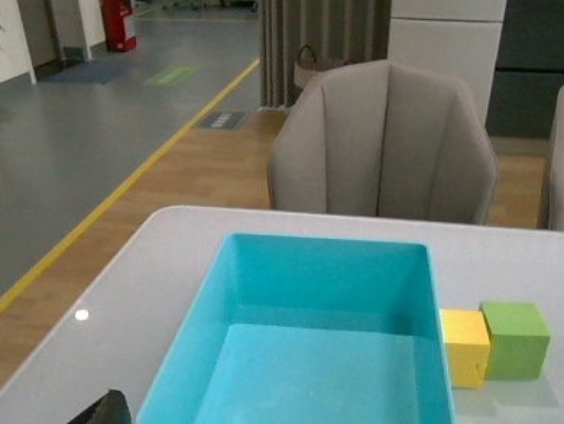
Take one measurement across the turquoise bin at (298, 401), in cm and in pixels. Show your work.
Actual span ≈ 24.0 cm
Edges: (160, 371), (448, 390)
Apparent span = √((448 - 160)² + (390 - 371)²) = 289 px
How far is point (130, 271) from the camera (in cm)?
84.5
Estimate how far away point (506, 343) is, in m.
0.599
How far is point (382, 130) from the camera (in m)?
1.065
